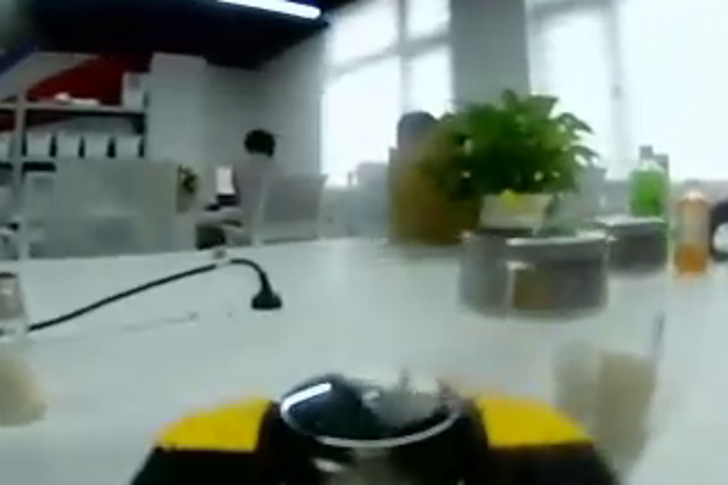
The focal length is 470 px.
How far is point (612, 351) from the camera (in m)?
0.187
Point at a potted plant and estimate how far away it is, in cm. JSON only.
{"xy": [508, 156], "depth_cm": 95.8}
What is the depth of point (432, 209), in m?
1.142
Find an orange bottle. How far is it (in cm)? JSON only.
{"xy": [693, 212], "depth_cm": 64.2}
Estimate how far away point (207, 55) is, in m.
5.268
